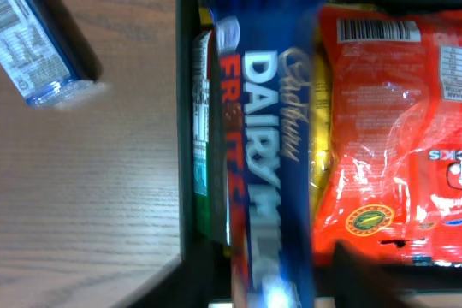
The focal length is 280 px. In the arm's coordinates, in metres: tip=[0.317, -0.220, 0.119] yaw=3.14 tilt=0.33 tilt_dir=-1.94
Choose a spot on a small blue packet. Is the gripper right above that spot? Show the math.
Small blue packet: at (48, 78)
Where the gripper would land: (249, 171)
Offset right in the picture: about -0.130 m
Offset up in the picture: about 0.068 m
Picture right, in the arm's axes = (cos(yaw), sin(yaw)) = (cos(3.14), sin(3.14)) = (-1.000, 0.002)
Picture up, in the arm's axes = (-sin(yaw), cos(yaw)) = (-0.002, -1.000)
Move = offset right * picture right + offset up * picture up = -0.130 * (-1.000, 0.002) + 0.068 * (-0.002, -1.000) = (0.130, -0.068) m
New position = tip + move = (0.317, -0.220) + (0.130, -0.068) = (0.447, -0.288) m
Length of the move = sqrt(0.130^2 + (-0.068)^2) = 0.147 m
Lined up (within 0.02 m)? 0.147 >= 0.02, so no
